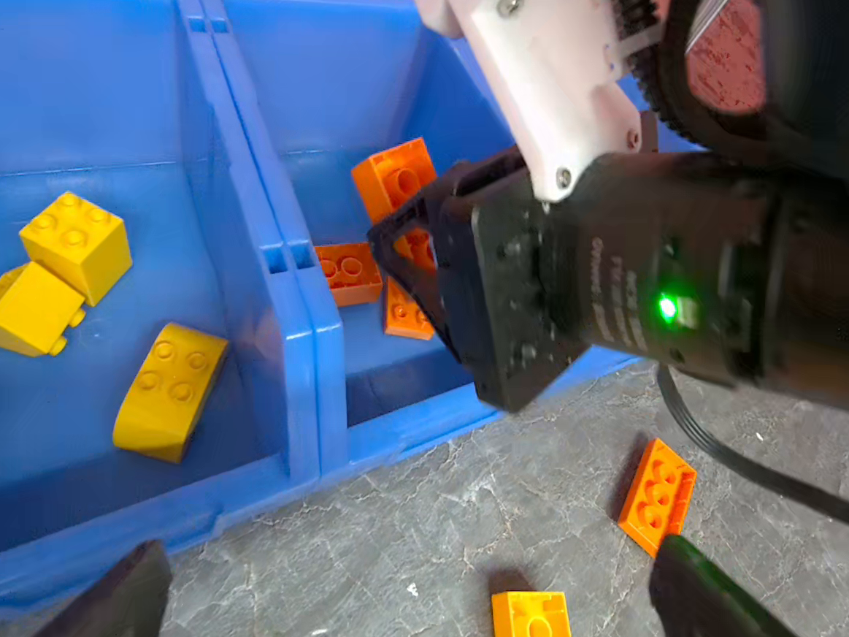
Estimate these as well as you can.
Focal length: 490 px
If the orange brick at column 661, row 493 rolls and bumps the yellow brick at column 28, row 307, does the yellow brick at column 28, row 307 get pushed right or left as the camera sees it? Left
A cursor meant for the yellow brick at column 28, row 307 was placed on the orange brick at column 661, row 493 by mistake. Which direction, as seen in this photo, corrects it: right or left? Left
